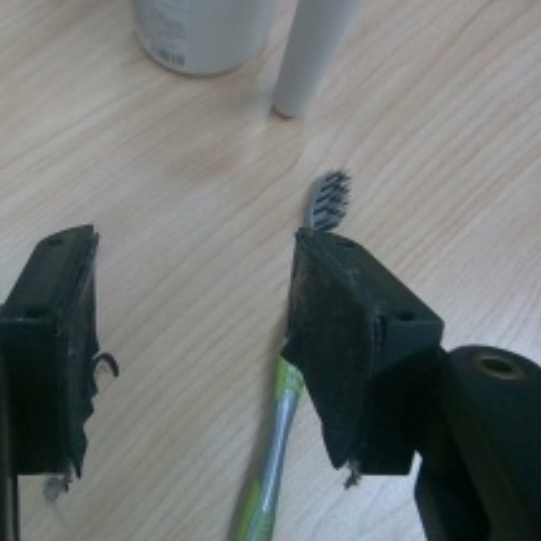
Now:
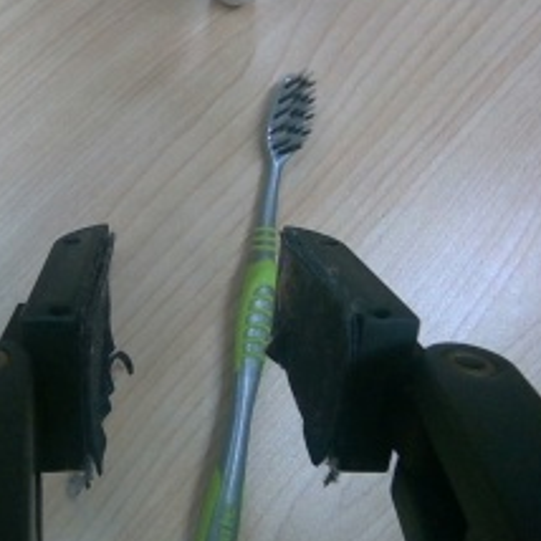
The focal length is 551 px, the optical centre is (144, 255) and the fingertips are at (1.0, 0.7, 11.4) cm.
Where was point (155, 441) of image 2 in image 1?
[202, 456]
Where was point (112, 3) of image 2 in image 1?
[192, 107]
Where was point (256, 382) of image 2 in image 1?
[293, 410]
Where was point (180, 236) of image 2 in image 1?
[235, 288]
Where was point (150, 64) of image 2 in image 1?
[219, 154]
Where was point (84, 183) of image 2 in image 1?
[160, 240]
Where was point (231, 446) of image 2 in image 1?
[269, 461]
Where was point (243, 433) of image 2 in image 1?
[280, 450]
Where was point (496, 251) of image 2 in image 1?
[495, 326]
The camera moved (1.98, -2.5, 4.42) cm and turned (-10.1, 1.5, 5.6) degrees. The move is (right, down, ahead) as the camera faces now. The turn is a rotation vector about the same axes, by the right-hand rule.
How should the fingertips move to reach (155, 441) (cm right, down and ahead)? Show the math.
Match in image 1: (202, 456)
Lens distortion: small
Without the rotation = (202, 456) rotated by (10.1, -1.5, -5.6) degrees = (199, 346)
Disparity in y = 346 − 441 = -95 px
Pixels from centre = 346 − 255 = 91 px
Depth = (focal length × move down − pixels from centre × move ahead) / disparity = (551 × (-2.5) − 91 × 4.42) / (-95) = (-1377.5 − 402.22) / (-95) = -1779.72 / (-95) = 18.7 cm
Right of the camera = (x − centre x) × depth / focal length = (155 − 144) × 18.7 / 551 = 0.4 cm
Down from the camera = (y − centre y) × depth / focal length = (441 − 255) × 18.7 / 551 = 6.3 cm
Offset = (right, down, depth) − fingertips = (0.4, 6.3, 18.7) − (1.0, 0.7, 11.4) = (-0.6, 5.6, 7.3) cm
Would closing now pinch that exact spot? no
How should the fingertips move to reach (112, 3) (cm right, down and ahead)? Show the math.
Match in image 1: (192, 107)
Lens distortion: small
Without the rotation = (192, 107) rotated by (10.1, -1.5, -5.6) degrees = (160, -7)
Disparity in x = 160 − 112 = 48 px
Pixels from centre = 160 − 144 = 16 px
Depth = (focal length × move right − pixels from centre × move ahead) / disparity = (551 × 1.98 − 16 × 4.42) / 48 = (1090.98 − 70.72) / 48 = 1020.26 / 48 = 21.3 cm
Right of the camera = (x − centre x) × depth / focal length = (112 − 144) × 21.3 / 551 = -1.2 cm
Down from the camera = (y − centre y) × depth / focal length = (3 − 255) × 21.3 / 551 = -9.7 cm
Offset = (right, down, depth) − fingertips = (-1.2, -9.7, 21.3) − (1.0, 0.7, 11.4) = (-2.2, -10.4, 9.9) cm
Would closing now pinch that exact spot? no
